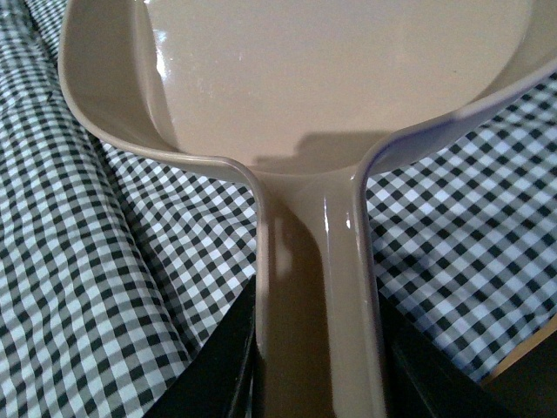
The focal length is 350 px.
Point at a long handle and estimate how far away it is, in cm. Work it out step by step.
Position in the image: (318, 331)
Opposite edges: (256, 299), (375, 292)
Apparent size = sqrt((375 - 256)^2 + (299 - 292)^2) = 119 px
Actual size ≈ 2.8 cm
Depth = focal length * actual size / apparent size = 350 * 2.8 / 119 = 8.2 cm
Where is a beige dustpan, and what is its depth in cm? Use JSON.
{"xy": [310, 96], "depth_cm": 17.4}
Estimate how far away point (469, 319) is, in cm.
30.5
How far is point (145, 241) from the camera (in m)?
0.417
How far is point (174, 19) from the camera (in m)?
0.207
